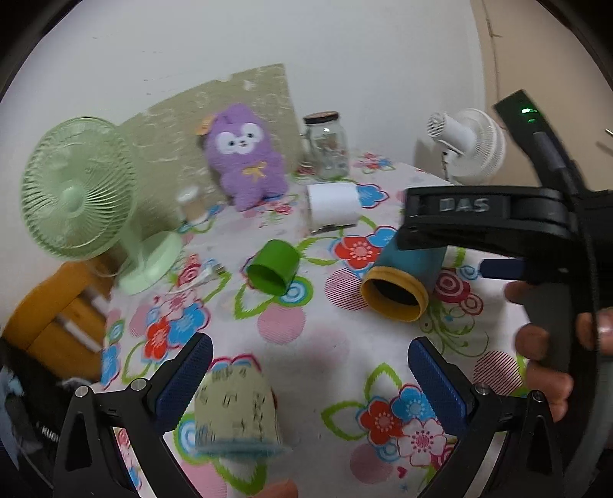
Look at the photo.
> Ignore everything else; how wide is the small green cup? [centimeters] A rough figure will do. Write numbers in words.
five centimetres
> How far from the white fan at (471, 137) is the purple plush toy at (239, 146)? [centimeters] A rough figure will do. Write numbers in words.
seventy centimetres
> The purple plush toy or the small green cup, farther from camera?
the purple plush toy
